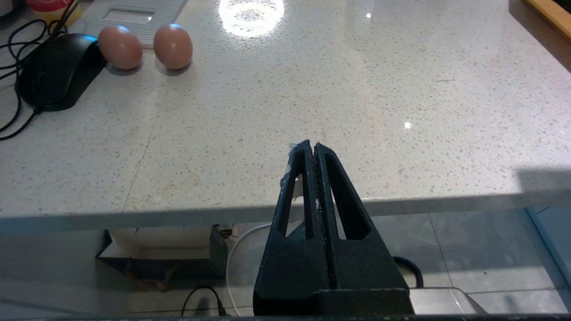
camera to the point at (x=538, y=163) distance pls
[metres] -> I'd estimate 0.287 m.
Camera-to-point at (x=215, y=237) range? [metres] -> Close to 0.907 m.
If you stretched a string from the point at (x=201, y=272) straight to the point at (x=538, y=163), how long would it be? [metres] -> My estimate is 0.913 m.
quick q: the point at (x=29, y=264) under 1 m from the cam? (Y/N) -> Y
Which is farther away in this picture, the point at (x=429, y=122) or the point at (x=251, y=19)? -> The point at (x=251, y=19), I'd say.
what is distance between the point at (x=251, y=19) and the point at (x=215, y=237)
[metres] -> About 0.693 m apart.
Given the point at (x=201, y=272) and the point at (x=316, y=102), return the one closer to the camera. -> The point at (x=316, y=102), it seems.
